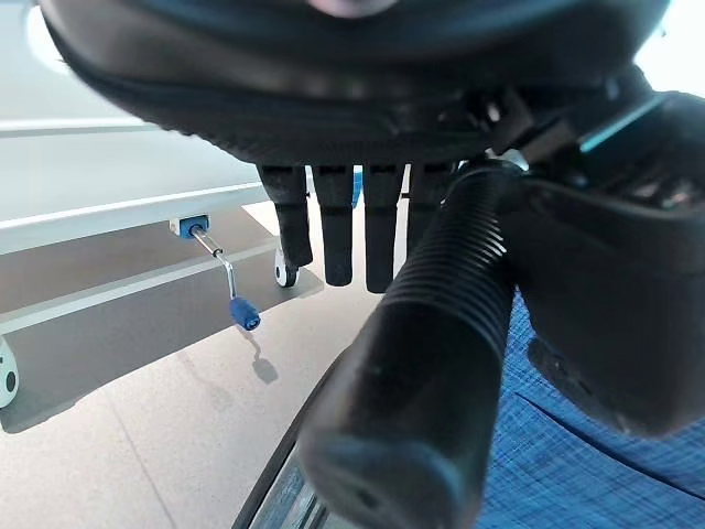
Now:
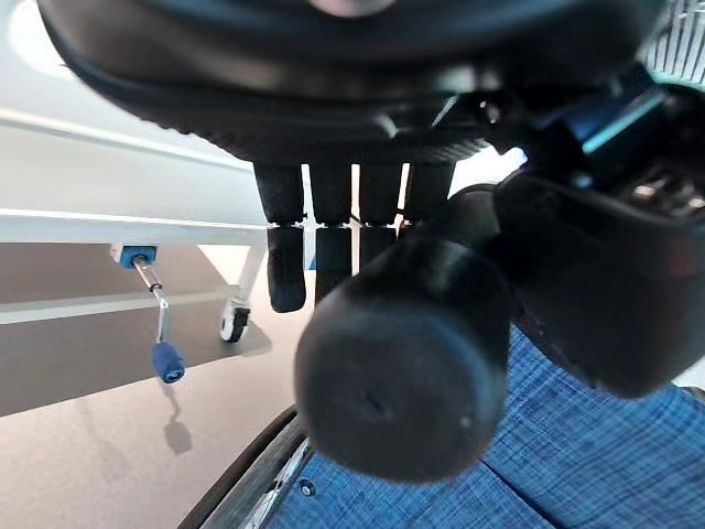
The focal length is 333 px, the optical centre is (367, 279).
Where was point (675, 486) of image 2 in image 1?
out of view
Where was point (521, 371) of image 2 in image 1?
hidden
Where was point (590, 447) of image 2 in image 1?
hidden
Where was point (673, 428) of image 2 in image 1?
out of view
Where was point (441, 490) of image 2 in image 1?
hidden
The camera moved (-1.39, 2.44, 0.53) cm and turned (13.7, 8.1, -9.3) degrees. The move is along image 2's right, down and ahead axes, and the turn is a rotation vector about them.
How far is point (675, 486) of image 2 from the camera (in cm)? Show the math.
Match in image 1: out of view, so can't triangulate
Depth ≈ 17.3 cm
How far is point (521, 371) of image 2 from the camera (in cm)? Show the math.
Match in image 1: hidden, so can't triangulate
Depth ≈ 19.4 cm
